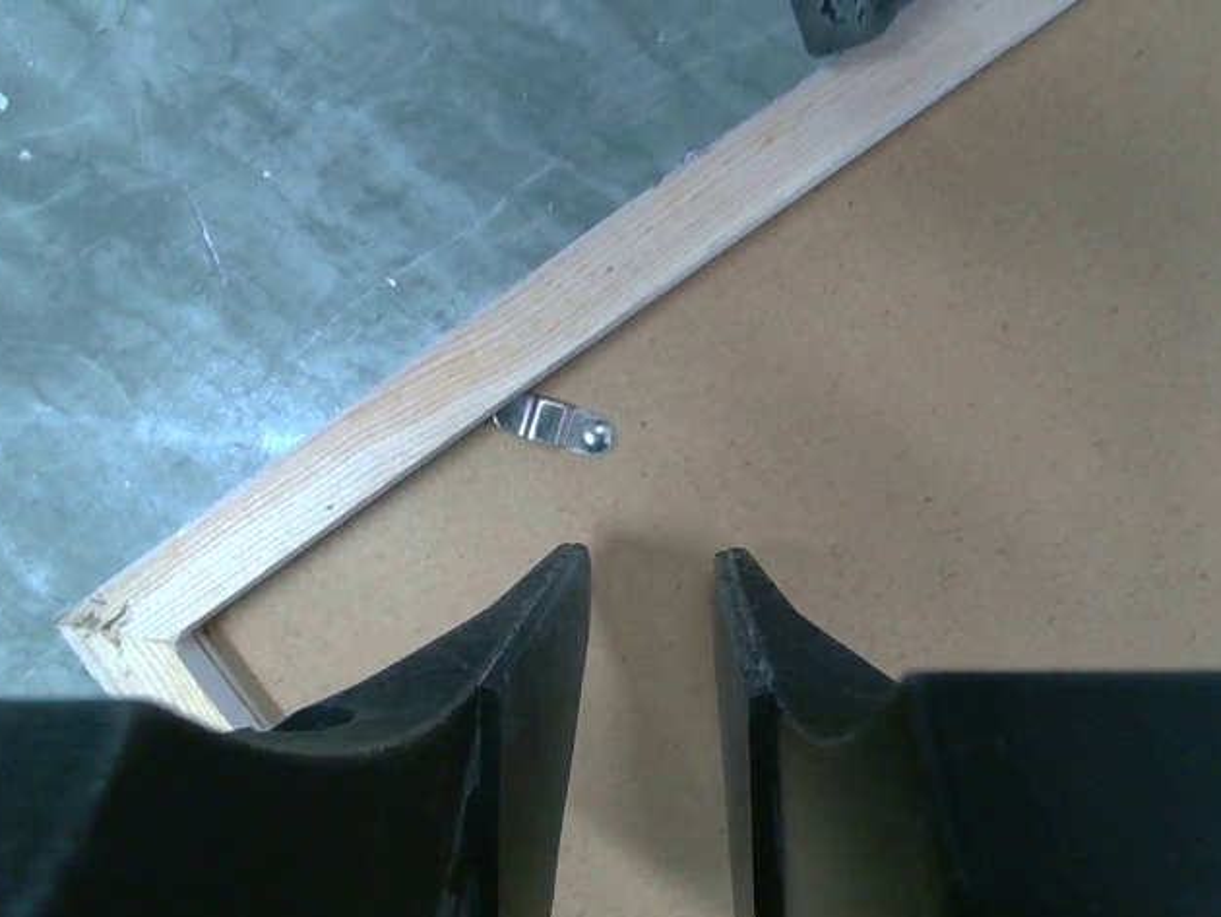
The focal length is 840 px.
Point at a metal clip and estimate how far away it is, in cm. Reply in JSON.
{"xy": [545, 421], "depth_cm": 15.5}
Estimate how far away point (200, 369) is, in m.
0.167
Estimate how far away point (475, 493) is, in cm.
15.8
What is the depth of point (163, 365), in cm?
16.6
